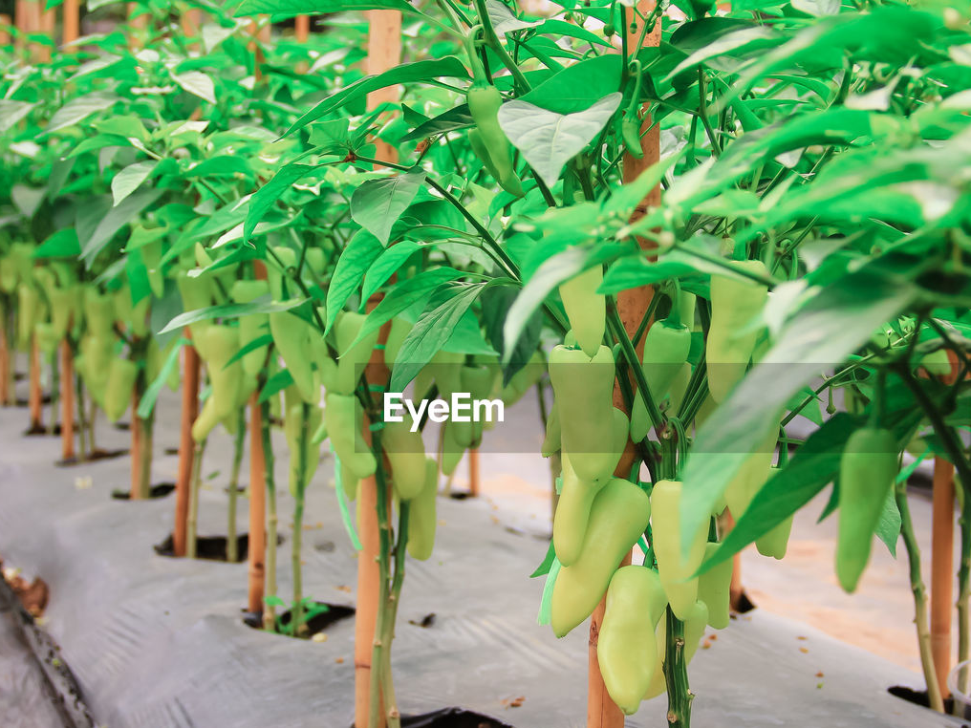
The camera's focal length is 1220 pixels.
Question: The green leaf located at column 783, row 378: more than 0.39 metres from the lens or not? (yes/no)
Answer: yes

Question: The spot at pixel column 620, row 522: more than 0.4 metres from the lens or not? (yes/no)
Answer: yes

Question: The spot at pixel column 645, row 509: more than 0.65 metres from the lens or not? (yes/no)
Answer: yes

